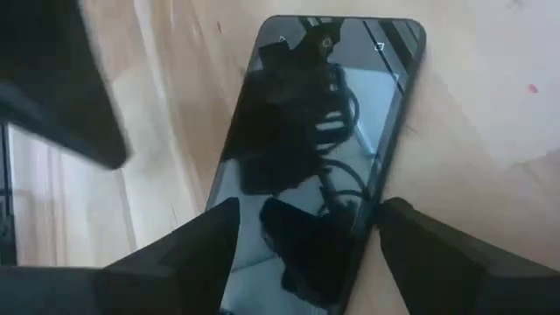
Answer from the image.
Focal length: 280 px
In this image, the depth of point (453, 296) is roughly 66mm.
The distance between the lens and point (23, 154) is 208mm.
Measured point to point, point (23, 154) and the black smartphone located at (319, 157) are 231mm apart.
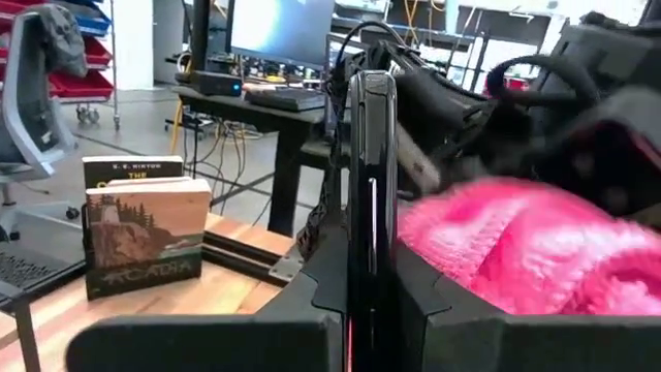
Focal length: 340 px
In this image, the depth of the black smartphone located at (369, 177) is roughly 79mm.
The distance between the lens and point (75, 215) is 2172mm.
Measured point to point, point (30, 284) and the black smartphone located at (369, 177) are 690mm apart.
